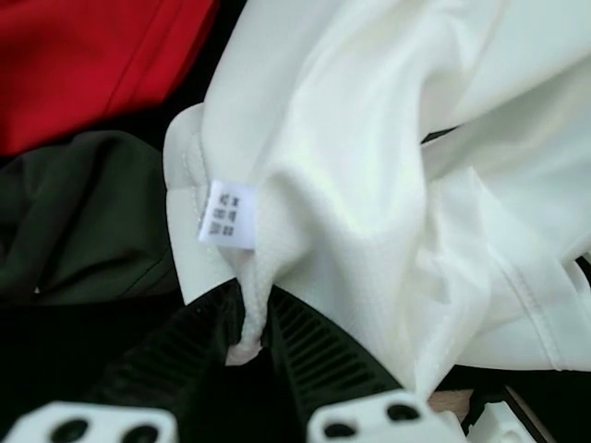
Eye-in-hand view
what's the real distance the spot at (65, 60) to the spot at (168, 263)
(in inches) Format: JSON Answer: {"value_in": 4.3}
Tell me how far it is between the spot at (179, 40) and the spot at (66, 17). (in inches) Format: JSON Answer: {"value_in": 2.2}
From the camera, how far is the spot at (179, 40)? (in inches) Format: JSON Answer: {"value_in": 7.6}
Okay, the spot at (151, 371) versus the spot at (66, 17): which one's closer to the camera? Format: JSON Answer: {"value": "spot at (151, 371)"}
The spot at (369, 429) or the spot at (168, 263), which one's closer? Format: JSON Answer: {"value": "spot at (369, 429)"}
